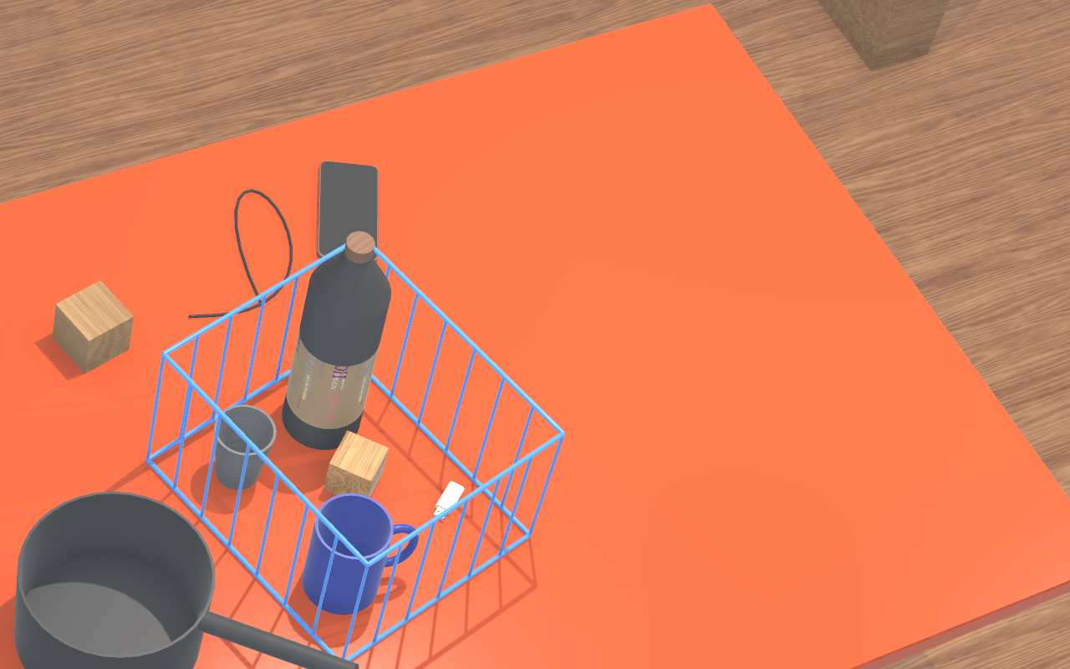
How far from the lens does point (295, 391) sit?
10.939 feet

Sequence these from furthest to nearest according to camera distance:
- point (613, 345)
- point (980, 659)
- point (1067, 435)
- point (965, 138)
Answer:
point (965, 138) > point (1067, 435) > point (980, 659) > point (613, 345)

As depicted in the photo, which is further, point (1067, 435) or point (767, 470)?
point (1067, 435)

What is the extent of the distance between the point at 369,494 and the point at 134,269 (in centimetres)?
40.1

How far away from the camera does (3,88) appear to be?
4697 mm

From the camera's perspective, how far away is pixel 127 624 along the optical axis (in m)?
3.198

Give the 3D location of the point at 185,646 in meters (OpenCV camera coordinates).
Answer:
(-0.353, 0.316, 3.097)

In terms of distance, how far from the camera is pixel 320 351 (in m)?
3.254

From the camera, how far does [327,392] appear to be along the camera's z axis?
3.302 meters

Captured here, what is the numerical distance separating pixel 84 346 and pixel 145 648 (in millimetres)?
369

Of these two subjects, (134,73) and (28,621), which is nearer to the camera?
(28,621)

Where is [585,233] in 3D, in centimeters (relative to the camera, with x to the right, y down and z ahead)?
(6.0, -12.0, 364.9)

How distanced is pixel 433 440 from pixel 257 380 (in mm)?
209

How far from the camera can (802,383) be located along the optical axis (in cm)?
357.2

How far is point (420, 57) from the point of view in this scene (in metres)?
4.900

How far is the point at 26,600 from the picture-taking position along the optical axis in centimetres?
306.3

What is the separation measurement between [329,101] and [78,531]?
5.628 feet

